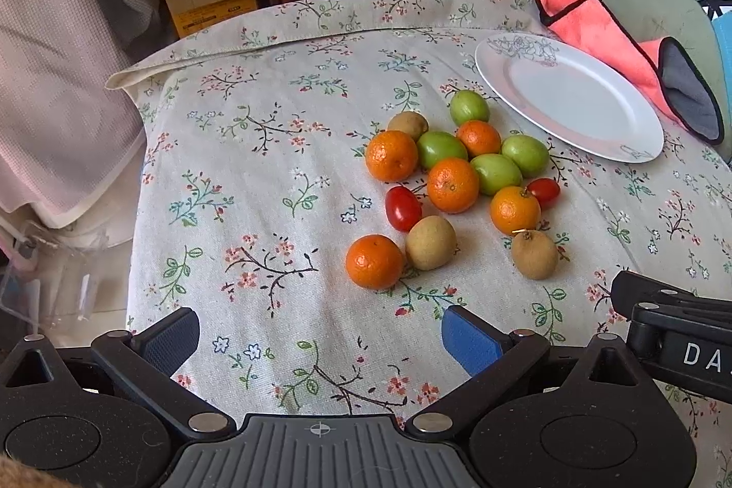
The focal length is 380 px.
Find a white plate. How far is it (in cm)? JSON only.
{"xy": [573, 96], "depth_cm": 29.4}
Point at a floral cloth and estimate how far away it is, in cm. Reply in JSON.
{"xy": [262, 110], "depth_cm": 30.2}
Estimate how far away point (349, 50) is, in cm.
35.3
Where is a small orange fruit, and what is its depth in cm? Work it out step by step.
Position in the image: (373, 263)
Edge pixels: (347, 254), (402, 270)
Apparent size = sqrt((402 - 347)**2 + (270 - 254)**2) = 57 px
True size ~ 3.0 cm
Distance from the camera = focal length * true size / apparent size = 380 * 3.0 / 57 = 20.0 cm
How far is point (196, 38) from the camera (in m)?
0.360
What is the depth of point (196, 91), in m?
0.329
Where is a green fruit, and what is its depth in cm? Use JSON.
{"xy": [496, 170], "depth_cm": 22.0}
